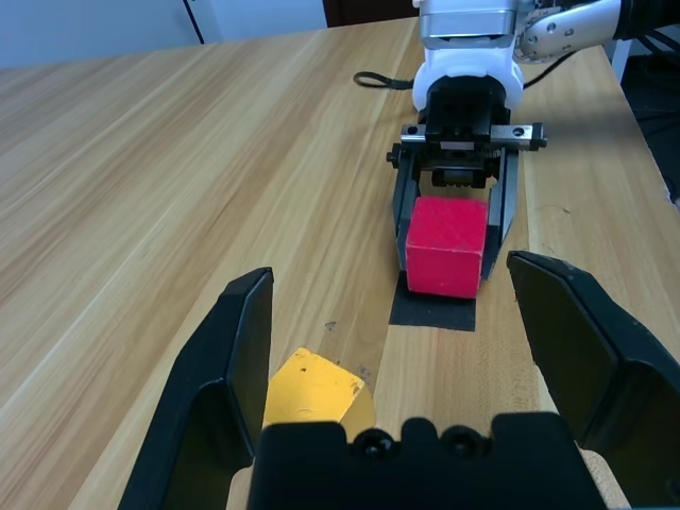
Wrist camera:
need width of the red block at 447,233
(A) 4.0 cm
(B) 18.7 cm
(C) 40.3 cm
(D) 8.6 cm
A
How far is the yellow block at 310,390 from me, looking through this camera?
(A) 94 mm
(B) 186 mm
B
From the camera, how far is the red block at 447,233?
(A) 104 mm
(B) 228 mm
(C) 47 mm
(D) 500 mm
B
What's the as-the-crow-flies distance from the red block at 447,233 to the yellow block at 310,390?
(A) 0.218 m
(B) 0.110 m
B
